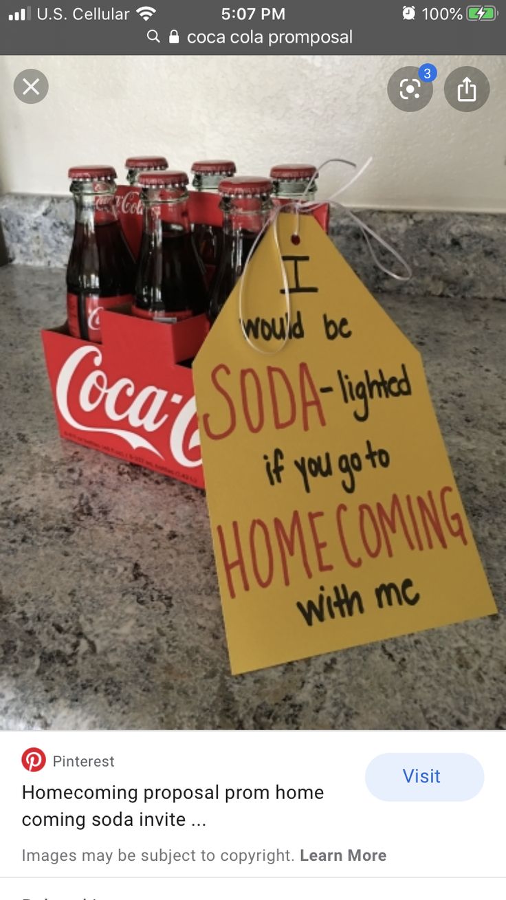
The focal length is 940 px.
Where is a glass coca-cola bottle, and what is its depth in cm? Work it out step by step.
Location: (95, 252)
Edges: (97, 166), (97, 342)
Apparent size = 342 − 166 = 176 px
True size ≈ 10.7 cm
Distance from the camera = focal length × true size ÷ apparent size = 940 × 10.7 ÷ 176 = 57.1 cm
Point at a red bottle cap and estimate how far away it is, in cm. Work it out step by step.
Location: (245, 186)
Edges: (218, 187), (273, 185)
Apparent size = √((273 − 218)² + (187 − 185)²) = 55 px
True size ≈ 2.7 cm
Distance from the camera = focal length × true size ÷ apparent size = 940 × 2.7 ÷ 55 = 46.1 cm
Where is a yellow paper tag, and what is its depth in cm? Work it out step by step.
Location: (327, 465)
Edges: (280, 217), (359, 641)
Apparent size = √((359 − 280)² + (641 − 217)²) = 431 px
True size ≈ 20.4 cm
Distance from the camera = focal length × true size ÷ apparent size = 940 × 20.4 ÷ 431 = 44.5 cm
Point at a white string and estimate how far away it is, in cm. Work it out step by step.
Location: (311, 209)
Edges: (240, 326), (372, 157)
Apparent size = √((372 − 240)² + (326 − 157)²) = 214 px
True size ≈ 10.4 cm
Distance from the camera = focal length × true size ÷ apparent size = 940 × 10.4 ÷ 214 = 45.7 cm
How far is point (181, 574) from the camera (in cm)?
46.4
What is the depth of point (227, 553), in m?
0.423
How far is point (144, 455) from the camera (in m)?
0.541
